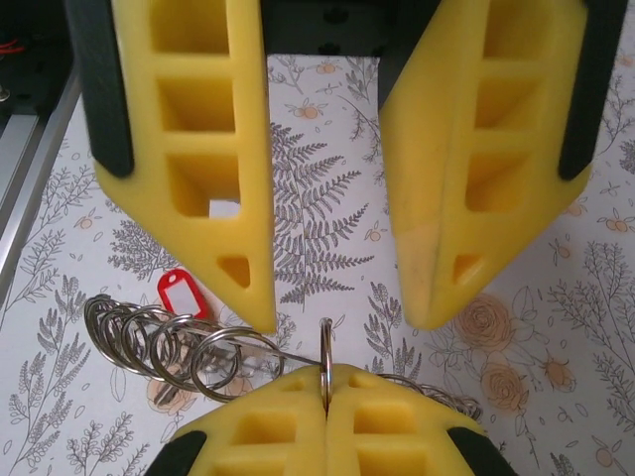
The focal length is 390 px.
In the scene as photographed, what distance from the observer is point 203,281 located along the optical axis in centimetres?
6.4

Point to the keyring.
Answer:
[325, 341]

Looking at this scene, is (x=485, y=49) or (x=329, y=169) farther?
(x=329, y=169)

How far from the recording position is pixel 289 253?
0.884ft

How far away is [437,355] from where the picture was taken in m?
0.24

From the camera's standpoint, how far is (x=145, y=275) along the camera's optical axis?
25.5 centimetres

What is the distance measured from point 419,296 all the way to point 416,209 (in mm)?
17

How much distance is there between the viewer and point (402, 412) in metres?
0.07

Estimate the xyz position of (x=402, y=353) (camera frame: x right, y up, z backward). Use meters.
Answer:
(0.051, -0.073, -0.243)

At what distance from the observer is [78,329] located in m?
0.24

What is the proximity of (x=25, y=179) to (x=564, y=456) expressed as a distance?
0.40 metres

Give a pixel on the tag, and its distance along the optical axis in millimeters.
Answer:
(179, 295), 246 millimeters

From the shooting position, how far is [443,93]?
65 mm

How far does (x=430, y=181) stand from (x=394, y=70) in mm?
40

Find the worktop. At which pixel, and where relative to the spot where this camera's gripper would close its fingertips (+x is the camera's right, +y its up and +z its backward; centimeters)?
[317,198], offset (-0.3, 6.5, -19.8)

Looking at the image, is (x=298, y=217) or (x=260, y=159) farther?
(x=298, y=217)

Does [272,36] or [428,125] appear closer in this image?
[428,125]

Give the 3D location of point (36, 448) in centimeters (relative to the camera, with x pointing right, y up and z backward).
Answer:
(-15.4, -11.4, -20.7)

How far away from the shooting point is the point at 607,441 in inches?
8.94
